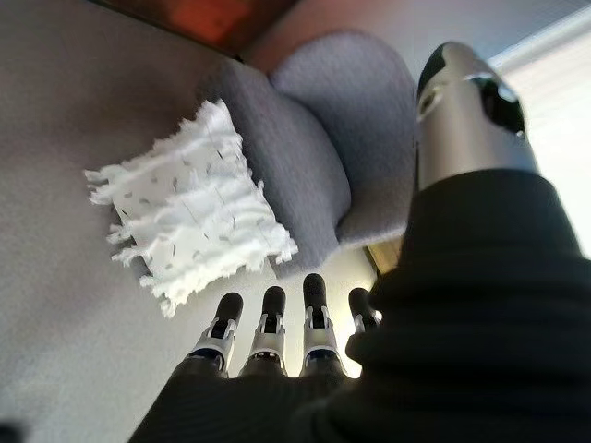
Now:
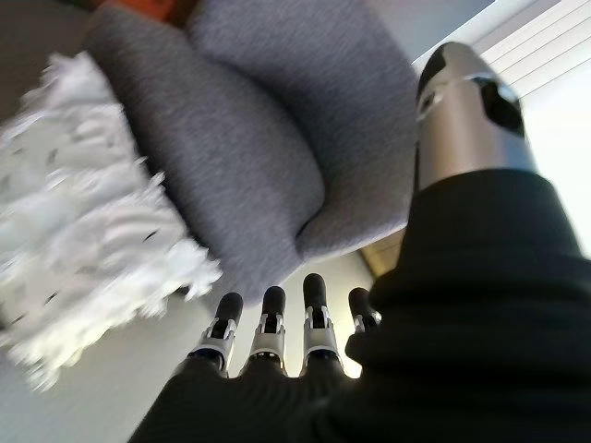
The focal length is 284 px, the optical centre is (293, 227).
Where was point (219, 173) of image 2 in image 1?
[294, 182]
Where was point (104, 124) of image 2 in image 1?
[234, 147]
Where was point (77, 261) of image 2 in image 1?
[219, 233]
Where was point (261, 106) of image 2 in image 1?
[312, 129]
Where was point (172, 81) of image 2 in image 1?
[267, 117]
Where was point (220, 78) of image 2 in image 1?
[289, 110]
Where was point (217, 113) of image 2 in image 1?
[291, 138]
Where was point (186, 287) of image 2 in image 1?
[276, 255]
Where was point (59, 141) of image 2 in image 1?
[211, 159]
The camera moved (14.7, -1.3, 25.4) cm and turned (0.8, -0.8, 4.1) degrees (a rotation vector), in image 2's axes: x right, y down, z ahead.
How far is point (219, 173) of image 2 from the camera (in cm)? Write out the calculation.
In image 1: (294, 182)
Lens distortion: small
Corrected for the turn = (294, 182) rotated by (-0.8, 0.8, -4.1) degrees = (295, 186)
Parallax in x = 295 - 219 = 76 px
Pixels from centre = 295 - 293 = 2 px
Depth = (focal length * move right - pixels from centre * move ahead) / parallax = (284 * 14.7 - 2 * 25.4) / 76 = (4174.8 - 50.8) / 76 = 4124 / 76 = 54.3 cm
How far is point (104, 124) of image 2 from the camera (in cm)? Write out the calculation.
In image 1: (234, 147)
Lens distortion: small
Corrected for the turn = (234, 147) rotated by (-0.8, 0.8, -4.1) degrees = (233, 156)
Parallax in x = 233 - 104 = 129 px
Pixels from centre = 233 - 293 = -60 px
Depth = (focal length * move right - pixels from centre * move ahead) / parallax = (284 * 14.7 - (-60) * 25.4) / 129 = (4174.8 - (-1524)) / 129 = 5698.8 / 129 = 44.2 cm
